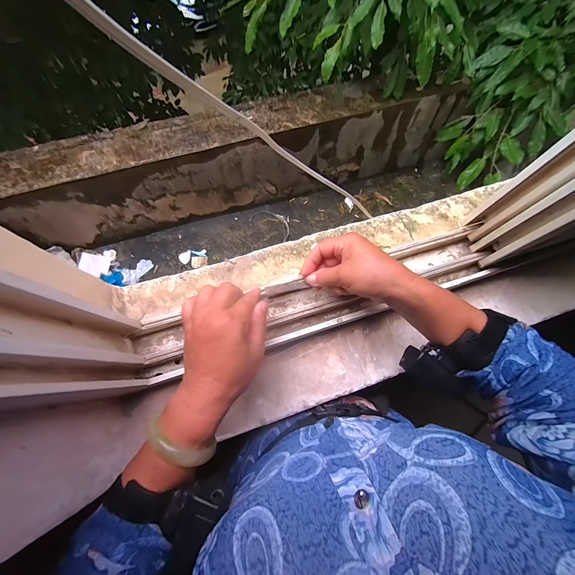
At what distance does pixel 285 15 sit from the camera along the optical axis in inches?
41.52

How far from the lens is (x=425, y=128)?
1.577 m

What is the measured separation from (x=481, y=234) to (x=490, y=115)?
56.96 inches

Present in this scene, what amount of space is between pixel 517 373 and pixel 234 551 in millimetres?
277

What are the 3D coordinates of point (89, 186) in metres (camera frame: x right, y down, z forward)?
(-0.884, -0.452, 1.123)

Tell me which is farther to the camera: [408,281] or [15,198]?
[15,198]

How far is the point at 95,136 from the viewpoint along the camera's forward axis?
1171mm

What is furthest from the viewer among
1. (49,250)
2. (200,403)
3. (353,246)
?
(49,250)

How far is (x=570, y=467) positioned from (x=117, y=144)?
63.15 inches

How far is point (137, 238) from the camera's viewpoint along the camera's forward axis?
57.82 inches

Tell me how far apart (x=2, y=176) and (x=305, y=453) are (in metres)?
1.632

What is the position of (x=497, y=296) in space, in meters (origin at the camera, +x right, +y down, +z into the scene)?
(0.332, 0.015, 0.397)

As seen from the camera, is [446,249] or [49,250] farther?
[49,250]

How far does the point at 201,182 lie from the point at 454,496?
1436 mm

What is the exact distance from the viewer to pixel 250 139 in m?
1.198

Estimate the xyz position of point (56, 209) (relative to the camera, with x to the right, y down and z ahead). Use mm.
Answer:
(-1076, -364, 1173)

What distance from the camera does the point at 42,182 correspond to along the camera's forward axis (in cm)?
106.7

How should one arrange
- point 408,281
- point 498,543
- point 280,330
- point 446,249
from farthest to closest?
point 446,249, point 280,330, point 408,281, point 498,543

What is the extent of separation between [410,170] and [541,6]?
2.857ft

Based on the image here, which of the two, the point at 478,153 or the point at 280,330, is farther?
the point at 478,153

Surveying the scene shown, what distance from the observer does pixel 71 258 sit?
1.346m

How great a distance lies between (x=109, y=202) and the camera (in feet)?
4.035

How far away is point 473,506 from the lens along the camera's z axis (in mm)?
161
